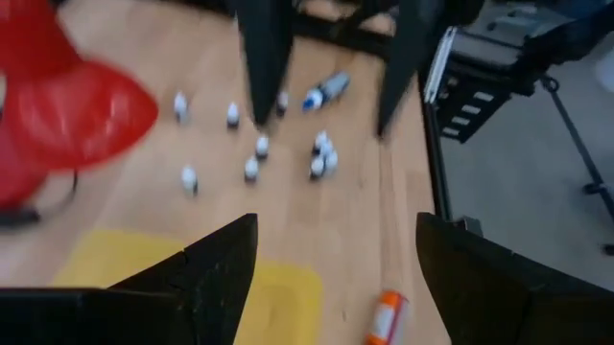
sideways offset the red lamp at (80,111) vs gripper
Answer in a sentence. Seen from the wrist camera, the red lamp at (80,111) is offset from the fingertips by 19.3 cm left.
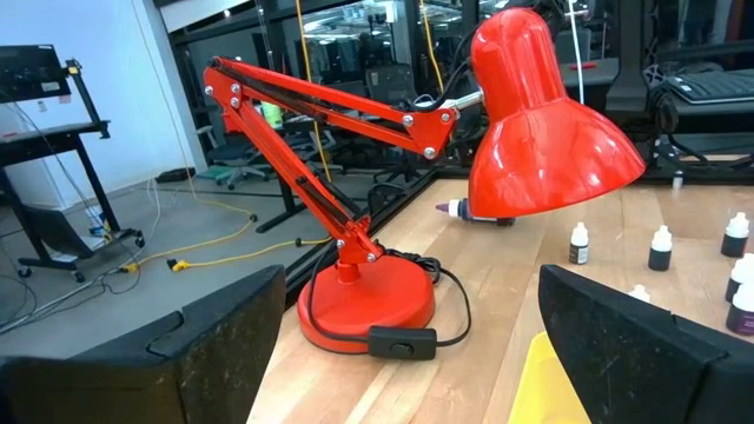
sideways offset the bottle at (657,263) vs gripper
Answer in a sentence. Seen from the wrist camera, the bottle at (657,263) is offset from the fingertips by 28.6 cm right.
